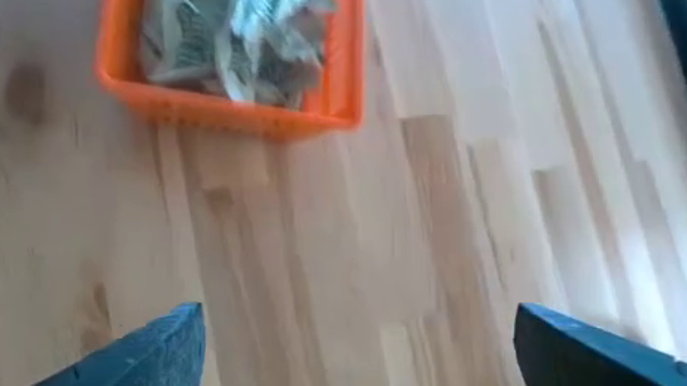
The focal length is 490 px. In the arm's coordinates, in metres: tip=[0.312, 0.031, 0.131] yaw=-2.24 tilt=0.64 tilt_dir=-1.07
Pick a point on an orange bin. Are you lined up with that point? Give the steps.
Orange bin: pixel (268, 119)
Going straight down, the gripper lands at: (259, 335)
Error right in the image ≈ -0.007 m
Error up in the image ≈ 0.093 m
Image right, in the arm's axes = (cos(yaw), sin(yaw)) = (cos(-2.24), sin(-2.24)) = (-0.620, -0.784)
Image up, in the arm's axes = (-sin(yaw), cos(yaw)) = (0.784, -0.620)
Move = error right × image right + error up × image up = -0.007 × (-0.620, -0.784) + 0.093 × (0.784, -0.620) = (0.077, -0.052) m
New position = tip + move = (0.312, 0.031) + (0.077, -0.052) = (0.389, -0.021) m
Length of the move = √(0.077² + (-0.052)²) = 0.093 m
Lined up (within 0.02 m)? 0.093 ≥ 0.02, so no
